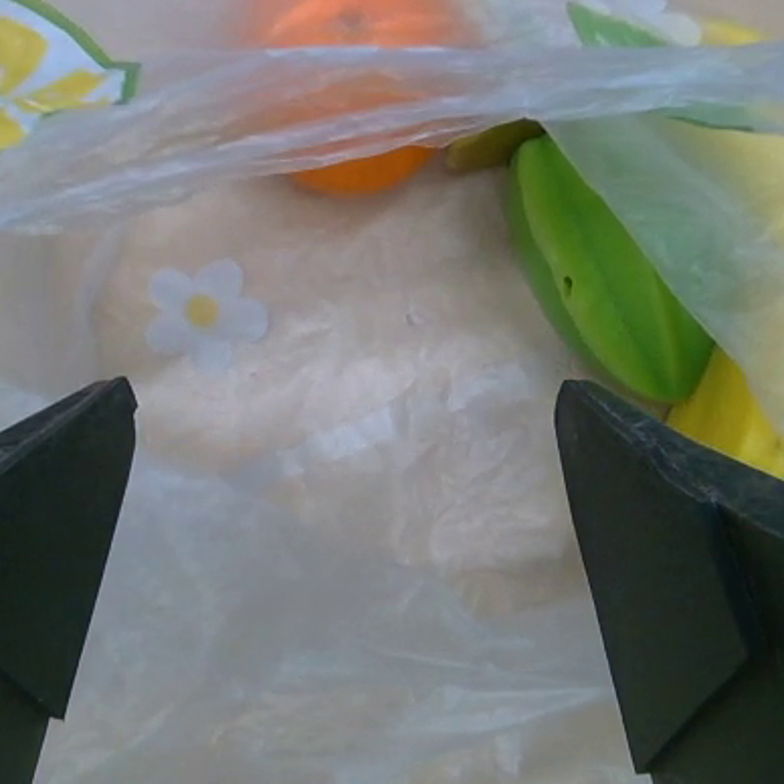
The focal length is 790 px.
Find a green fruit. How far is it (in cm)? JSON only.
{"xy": [601, 289], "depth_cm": 25.2}
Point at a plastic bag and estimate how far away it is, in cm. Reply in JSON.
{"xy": [344, 597], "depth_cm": 25.6}
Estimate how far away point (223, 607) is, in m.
0.25
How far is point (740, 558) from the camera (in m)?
0.08
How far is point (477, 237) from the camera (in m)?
0.28
